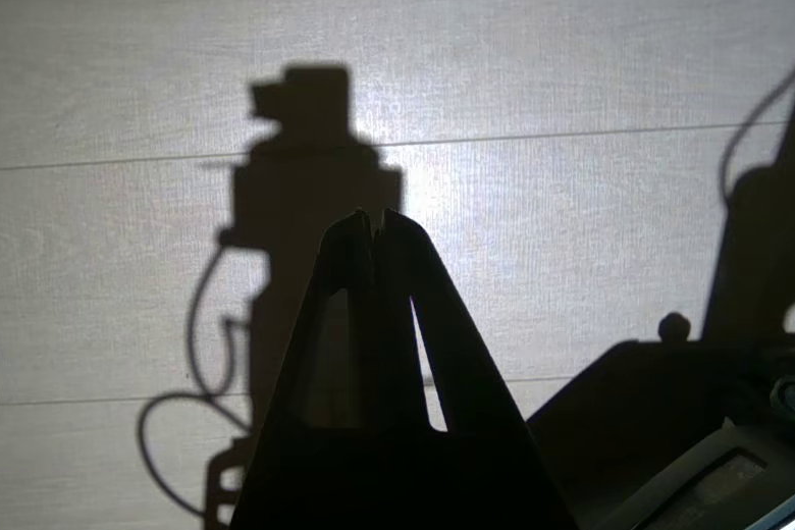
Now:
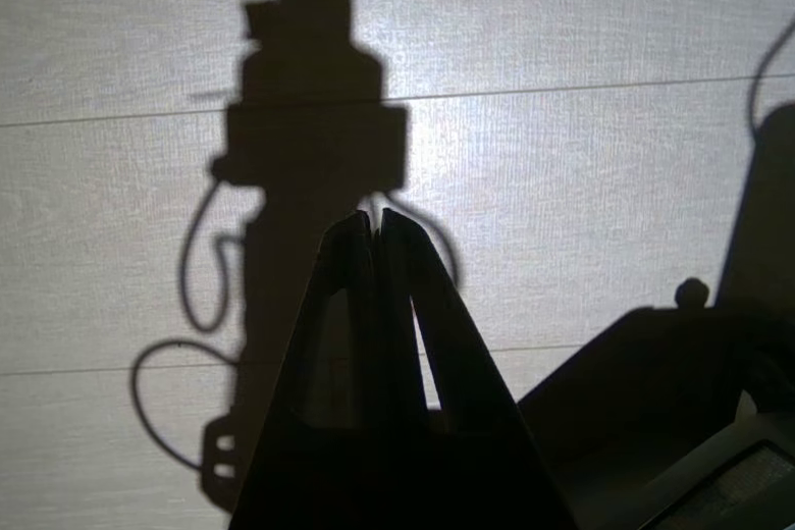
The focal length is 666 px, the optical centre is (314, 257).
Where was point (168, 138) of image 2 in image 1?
[182, 179]
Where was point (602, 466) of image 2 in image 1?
[596, 497]
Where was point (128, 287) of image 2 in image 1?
[140, 319]
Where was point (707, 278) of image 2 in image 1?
[688, 313]
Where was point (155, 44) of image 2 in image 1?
[172, 94]
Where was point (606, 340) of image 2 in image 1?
[595, 373]
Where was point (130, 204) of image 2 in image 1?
[145, 240]
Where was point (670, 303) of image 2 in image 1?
[653, 336]
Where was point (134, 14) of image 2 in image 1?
[154, 68]
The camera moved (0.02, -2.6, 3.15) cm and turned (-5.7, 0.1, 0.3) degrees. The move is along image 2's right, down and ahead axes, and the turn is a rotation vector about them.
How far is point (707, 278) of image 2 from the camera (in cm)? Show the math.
In image 1: (688, 313)
Lens distortion: small
With the camera's turn undone = (688, 313) rotated by (5.7, -0.1, -0.3) degrees = (685, 245)
Disparity in y = 245 - 278 = -33 px
Pixels from centre = 245 - 257 = -12 px
Depth = (focal length × move down - pixels from centre × move ahead) / disparity = (666 × (-2.6) - (-12) × 3.15) / (-33) = (-1731.6 - (-37.8)) / (-33) = -1693.8 / (-33) = 51.3 cm
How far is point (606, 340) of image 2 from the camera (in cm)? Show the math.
In image 1: (595, 373)
Lens distortion: small
With the camera's turn undone = (595, 373) rotated by (5.7, -0.1, -0.3) degrees = (591, 304)
Disparity in y = 304 - 340 = -36 px
Pixels from centre = 304 - 257 = 47 px
Depth = (focal length × move down - pixels from centre × move ahead) / disparity = (666 × (-2.6) - 47 × 3.15) / (-36) = (-1731.6 - 148.05) / (-36) = -1879.65 / (-36) = 52.2 cm
